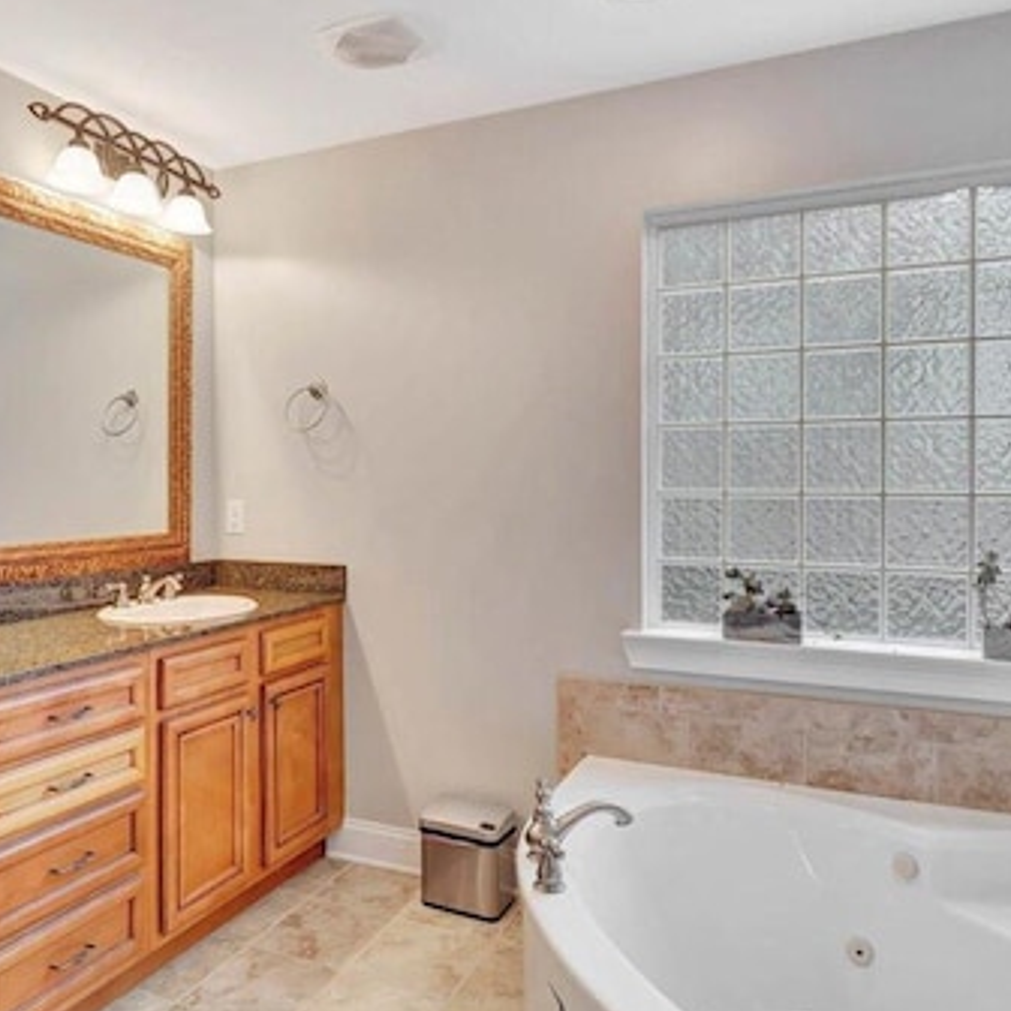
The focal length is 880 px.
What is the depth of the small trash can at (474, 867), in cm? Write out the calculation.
Opposite edges: (468, 797), (468, 918)
True size ≈ 35.9 cm
Size in pixels = 918 − 797 = 121 px
Distance from the camera = focal length × true size ÷ size in pixels = 880 × 35.9 ÷ 121 = 261.1 cm
